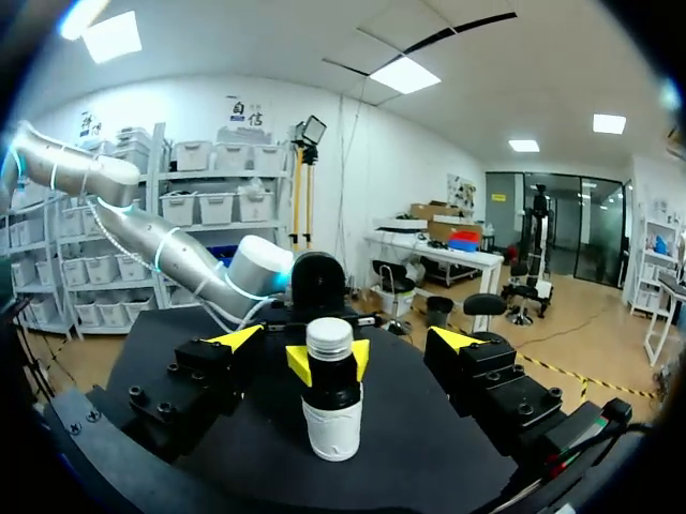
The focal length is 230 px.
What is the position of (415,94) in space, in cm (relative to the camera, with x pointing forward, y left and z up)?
(208.8, -78.5, 190.5)

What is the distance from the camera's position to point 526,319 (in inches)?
69.65

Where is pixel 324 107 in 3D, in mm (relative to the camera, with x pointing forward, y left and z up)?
(2146, 278, 1675)

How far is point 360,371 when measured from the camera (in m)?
0.18

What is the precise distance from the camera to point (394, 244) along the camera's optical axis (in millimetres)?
2158

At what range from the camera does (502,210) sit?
13.137 feet

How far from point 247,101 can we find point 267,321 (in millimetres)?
2378

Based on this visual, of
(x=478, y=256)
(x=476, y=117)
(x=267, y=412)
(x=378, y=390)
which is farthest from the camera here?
(x=476, y=117)

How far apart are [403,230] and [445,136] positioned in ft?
7.67

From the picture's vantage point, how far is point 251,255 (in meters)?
0.37

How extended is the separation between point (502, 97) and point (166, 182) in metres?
3.46

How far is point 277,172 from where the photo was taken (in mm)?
1675

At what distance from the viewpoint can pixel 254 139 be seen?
1.86m

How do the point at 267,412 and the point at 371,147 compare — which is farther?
the point at 371,147

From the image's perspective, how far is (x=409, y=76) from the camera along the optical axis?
164.2 cm

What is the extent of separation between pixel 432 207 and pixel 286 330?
308.6 cm

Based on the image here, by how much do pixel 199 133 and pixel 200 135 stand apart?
2.8cm

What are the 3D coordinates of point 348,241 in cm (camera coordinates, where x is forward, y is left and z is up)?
(266.3, 0.0, 17.1)

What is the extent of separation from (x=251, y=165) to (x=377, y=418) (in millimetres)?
1825

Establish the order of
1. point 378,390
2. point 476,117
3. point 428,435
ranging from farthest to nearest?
point 476,117 → point 378,390 → point 428,435

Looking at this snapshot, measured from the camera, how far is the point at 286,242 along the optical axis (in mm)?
1953

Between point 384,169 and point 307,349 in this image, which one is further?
point 384,169
